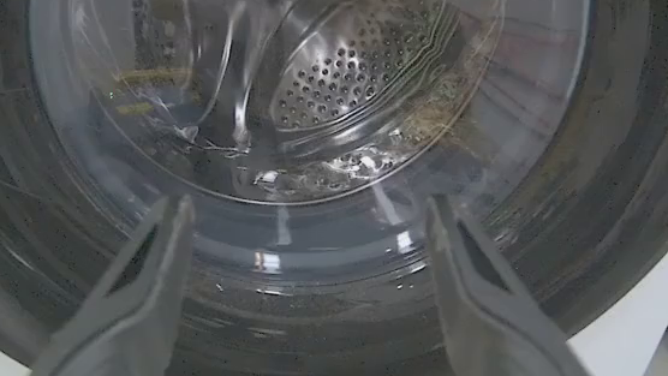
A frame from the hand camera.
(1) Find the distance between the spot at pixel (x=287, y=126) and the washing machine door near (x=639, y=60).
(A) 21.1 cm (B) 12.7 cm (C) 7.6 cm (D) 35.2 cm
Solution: A
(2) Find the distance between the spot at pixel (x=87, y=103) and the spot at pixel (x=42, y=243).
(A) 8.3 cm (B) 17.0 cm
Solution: A
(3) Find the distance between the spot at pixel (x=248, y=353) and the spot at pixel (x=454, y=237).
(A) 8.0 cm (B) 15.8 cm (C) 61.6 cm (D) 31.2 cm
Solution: D
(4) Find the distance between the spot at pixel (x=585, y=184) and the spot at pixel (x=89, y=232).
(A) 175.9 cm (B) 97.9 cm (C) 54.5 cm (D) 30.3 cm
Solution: D
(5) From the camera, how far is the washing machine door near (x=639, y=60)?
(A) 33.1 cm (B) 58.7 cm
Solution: A
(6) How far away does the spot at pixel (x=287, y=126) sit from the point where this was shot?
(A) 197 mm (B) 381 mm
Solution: B
